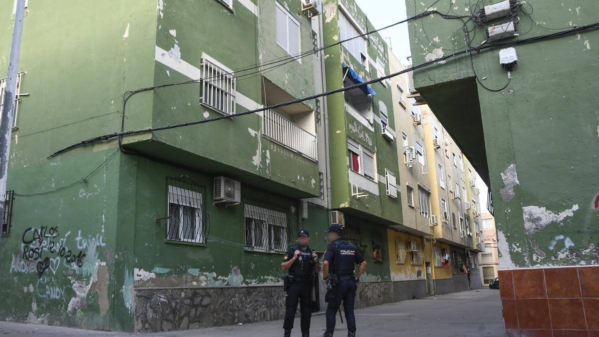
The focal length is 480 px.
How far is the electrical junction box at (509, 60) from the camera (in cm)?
750.8
